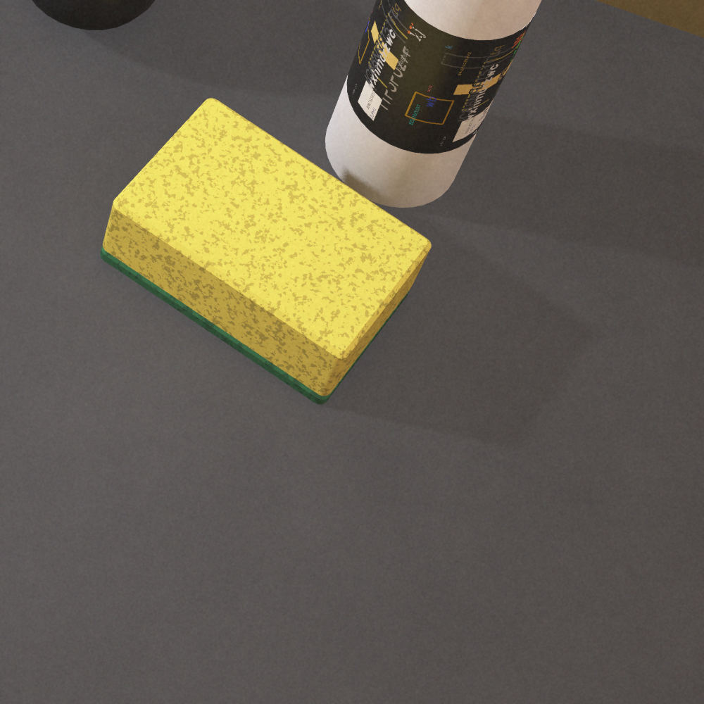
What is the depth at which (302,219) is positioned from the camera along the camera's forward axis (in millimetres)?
830

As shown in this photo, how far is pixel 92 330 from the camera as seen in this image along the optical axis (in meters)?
0.827

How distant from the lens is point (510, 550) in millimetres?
822

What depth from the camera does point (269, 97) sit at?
90.9 cm

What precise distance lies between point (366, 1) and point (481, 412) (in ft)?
0.705

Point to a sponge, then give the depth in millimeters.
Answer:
(263, 249), 818 millimeters

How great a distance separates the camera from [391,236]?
83.6 centimetres

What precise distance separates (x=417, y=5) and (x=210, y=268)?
12.9 centimetres

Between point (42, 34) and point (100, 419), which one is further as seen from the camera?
point (42, 34)

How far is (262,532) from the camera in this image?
0.800 metres

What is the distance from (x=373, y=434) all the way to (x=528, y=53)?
22.3 cm

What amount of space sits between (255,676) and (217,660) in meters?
0.015

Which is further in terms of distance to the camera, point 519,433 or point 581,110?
point 581,110

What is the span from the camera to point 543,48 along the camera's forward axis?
0.962m

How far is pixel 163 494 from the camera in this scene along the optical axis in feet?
2.618

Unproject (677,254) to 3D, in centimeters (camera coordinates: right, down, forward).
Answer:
(14.4, -4.3, 91.9)

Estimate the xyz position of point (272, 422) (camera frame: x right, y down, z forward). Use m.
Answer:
(-0.031, 0.028, 0.826)

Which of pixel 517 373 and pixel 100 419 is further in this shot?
pixel 517 373
